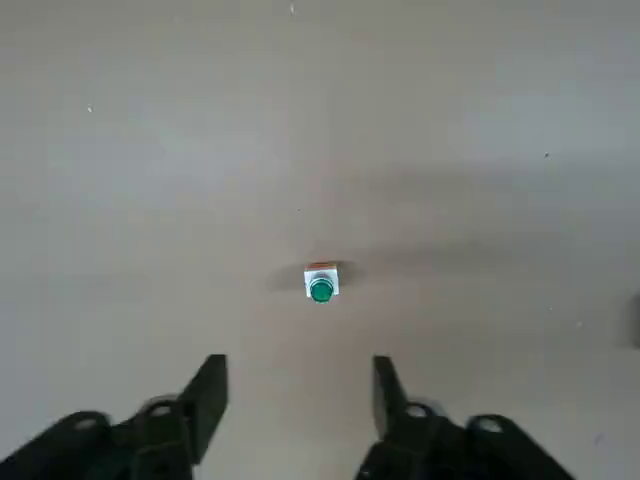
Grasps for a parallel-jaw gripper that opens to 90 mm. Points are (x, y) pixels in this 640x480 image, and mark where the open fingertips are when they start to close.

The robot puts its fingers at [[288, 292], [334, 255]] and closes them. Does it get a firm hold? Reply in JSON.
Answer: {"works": false, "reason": "slips"}

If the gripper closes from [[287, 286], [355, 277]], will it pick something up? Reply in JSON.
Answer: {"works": true}

